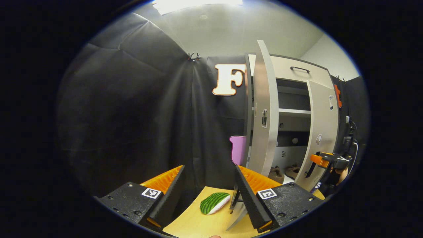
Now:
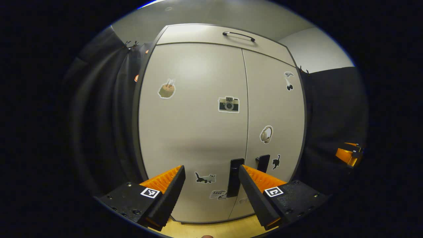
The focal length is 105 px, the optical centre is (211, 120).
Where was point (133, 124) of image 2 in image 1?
[250, 131]
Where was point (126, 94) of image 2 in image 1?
[204, 103]
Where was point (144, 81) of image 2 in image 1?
[256, 103]
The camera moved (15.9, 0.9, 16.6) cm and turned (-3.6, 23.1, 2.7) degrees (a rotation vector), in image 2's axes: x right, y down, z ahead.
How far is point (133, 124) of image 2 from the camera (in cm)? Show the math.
Same point in image 1: (250, 131)
Lens distortion: too large to triangulate
Estimated depth ~ 18.5 cm
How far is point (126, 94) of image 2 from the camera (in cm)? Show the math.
Same point in image 1: (204, 103)
Lens distortion: too large to triangulate
Estimated depth ~ 42.9 cm
